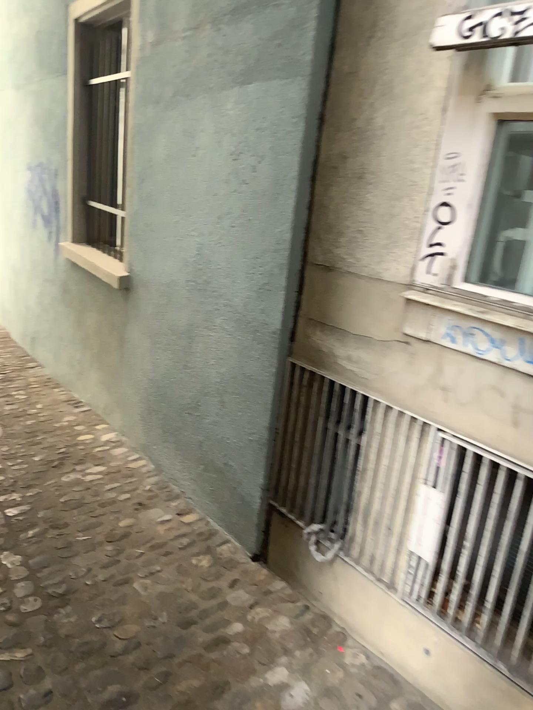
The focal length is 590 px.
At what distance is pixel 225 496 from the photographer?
264 centimetres

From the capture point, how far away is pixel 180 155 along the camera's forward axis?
2863 millimetres

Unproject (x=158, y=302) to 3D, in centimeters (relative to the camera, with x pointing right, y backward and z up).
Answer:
(-58, -319, 24)

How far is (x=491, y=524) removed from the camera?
1.70 meters

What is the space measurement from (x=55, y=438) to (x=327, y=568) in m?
2.17

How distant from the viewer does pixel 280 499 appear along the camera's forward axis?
7.79 feet

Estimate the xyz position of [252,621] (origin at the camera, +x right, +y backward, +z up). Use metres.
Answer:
(-0.05, -2.14, -0.99)

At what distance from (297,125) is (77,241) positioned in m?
2.91

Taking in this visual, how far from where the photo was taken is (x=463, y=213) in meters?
1.61

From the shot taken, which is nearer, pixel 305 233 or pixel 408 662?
pixel 408 662

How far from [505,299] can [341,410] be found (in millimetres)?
718

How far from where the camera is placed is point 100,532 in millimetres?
2650

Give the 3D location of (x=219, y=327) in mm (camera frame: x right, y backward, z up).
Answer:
(-204, -2607, 88)

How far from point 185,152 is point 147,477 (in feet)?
5.59

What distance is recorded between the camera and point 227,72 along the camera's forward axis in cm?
238

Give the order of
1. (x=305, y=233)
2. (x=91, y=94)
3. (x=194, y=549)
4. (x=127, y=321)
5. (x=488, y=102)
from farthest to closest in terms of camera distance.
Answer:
(x=91, y=94) > (x=127, y=321) > (x=194, y=549) > (x=305, y=233) > (x=488, y=102)

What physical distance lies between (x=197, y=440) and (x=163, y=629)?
0.94 metres

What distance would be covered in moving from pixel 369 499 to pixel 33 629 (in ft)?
4.08

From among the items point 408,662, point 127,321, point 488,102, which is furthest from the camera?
point 127,321

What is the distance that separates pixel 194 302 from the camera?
2.80 meters

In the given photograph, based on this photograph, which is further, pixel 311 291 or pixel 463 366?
pixel 311 291

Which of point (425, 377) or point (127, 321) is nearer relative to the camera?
point (425, 377)

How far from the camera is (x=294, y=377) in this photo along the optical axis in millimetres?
2215
